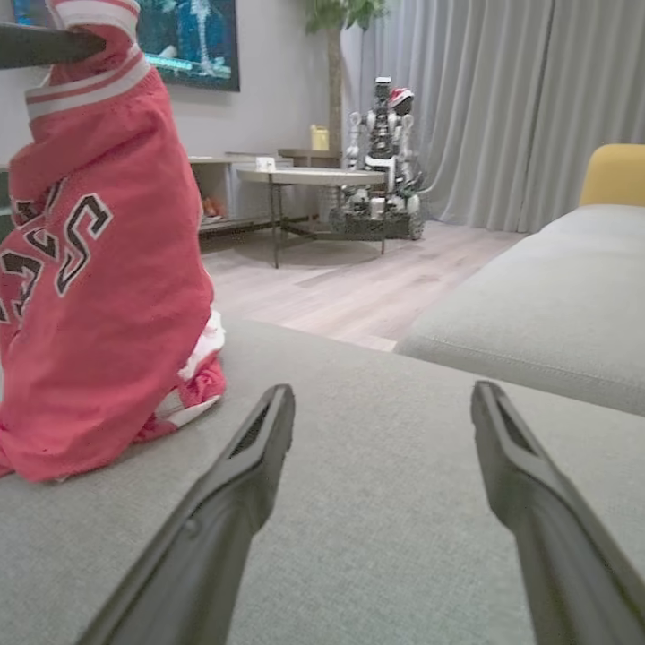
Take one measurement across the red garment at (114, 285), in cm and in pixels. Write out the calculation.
True span ≈ 27.3 cm
Edges: (71, 476), (161, 80)
Span in pixels = √((161 − 71)² + (476 − 80)²) = 406 px
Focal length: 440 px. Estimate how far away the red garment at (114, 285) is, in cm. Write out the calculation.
Depth = focal length × true span / span in pixels = 440 × 27.3 / 406 = 29.6 cm
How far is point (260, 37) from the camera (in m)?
2.827
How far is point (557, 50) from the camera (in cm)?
310.8
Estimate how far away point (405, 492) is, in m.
0.287
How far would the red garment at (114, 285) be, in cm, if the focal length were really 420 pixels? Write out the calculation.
Depth = focal length × true span / span in pixels = 420 × 27.3 / 406 = 28.2 cm
